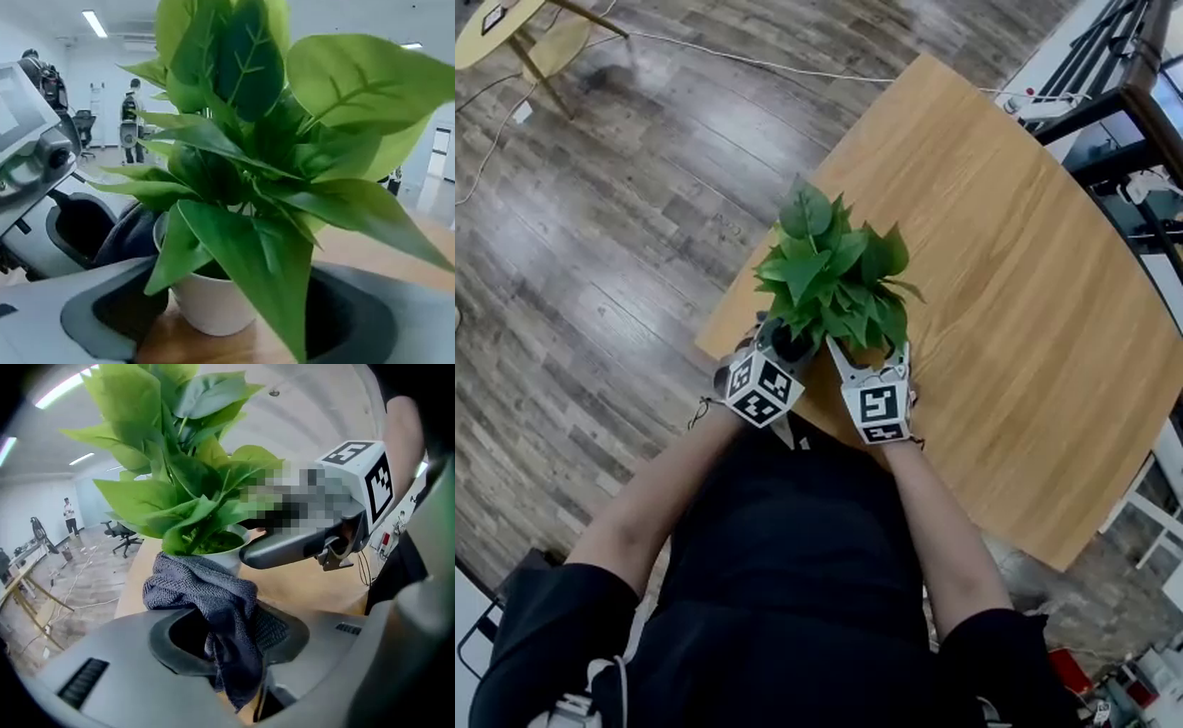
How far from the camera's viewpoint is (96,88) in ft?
12.71

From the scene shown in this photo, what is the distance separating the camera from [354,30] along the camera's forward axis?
3049 mm

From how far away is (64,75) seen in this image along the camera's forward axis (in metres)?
3.41

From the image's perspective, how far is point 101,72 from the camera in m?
3.79

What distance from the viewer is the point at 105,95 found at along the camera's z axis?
13.163ft
